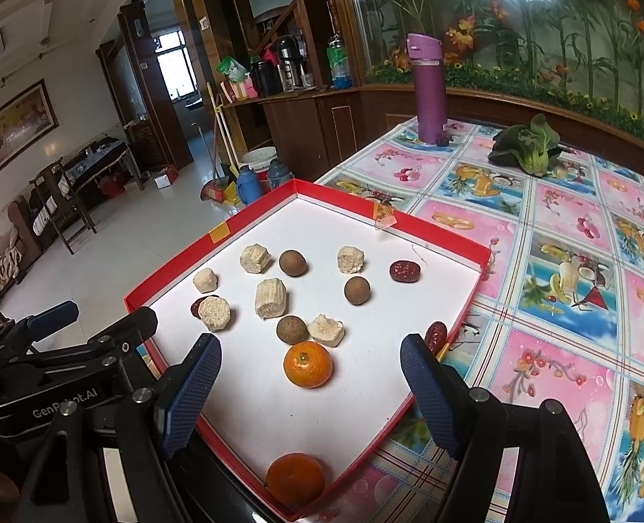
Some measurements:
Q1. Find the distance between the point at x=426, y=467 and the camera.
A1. About 5 in

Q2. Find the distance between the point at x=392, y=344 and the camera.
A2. About 8 in

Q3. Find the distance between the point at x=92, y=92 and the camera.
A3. About 109 in

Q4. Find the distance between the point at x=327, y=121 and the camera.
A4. About 55 in

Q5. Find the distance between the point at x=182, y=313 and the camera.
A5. About 10 in

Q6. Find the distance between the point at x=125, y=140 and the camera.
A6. About 135 in

